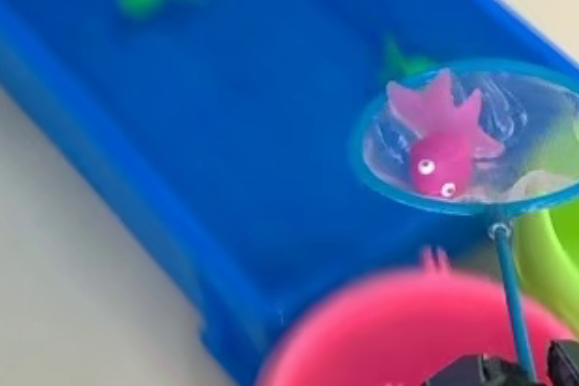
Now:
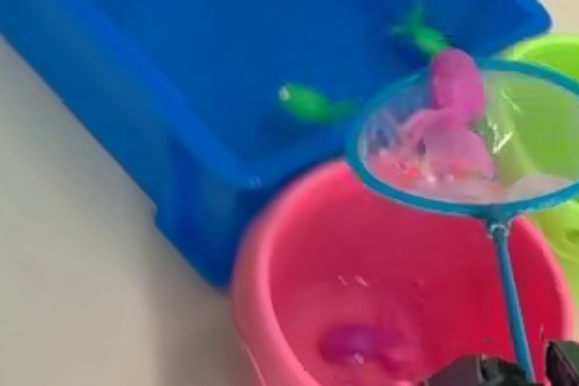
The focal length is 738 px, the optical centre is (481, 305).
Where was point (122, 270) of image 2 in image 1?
out of view
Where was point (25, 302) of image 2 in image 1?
out of view
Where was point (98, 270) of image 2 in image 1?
out of view
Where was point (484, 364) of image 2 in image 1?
on the gripper
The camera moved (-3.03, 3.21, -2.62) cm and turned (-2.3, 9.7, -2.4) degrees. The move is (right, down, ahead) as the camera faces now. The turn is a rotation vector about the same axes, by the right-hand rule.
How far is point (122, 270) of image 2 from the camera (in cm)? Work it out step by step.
Match in image 1: out of view, so can't triangulate
Depth by eye ≈ 29.6 cm
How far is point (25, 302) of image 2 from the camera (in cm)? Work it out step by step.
Match in image 1: out of view, so can't triangulate
Depth by eye ≈ 27.6 cm
